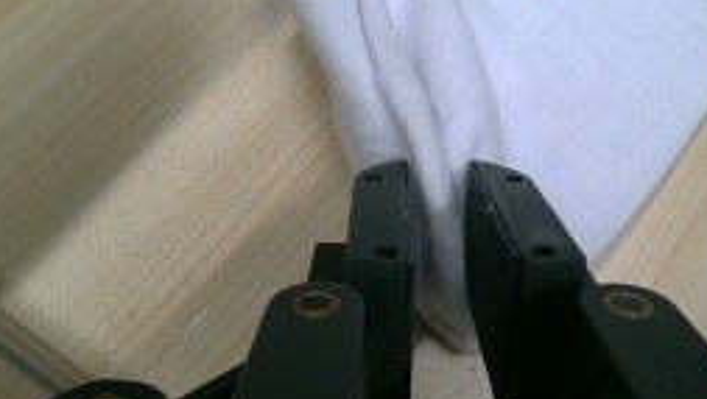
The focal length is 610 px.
farther of the point at (141, 23) and the point at (303, 327): the point at (141, 23)
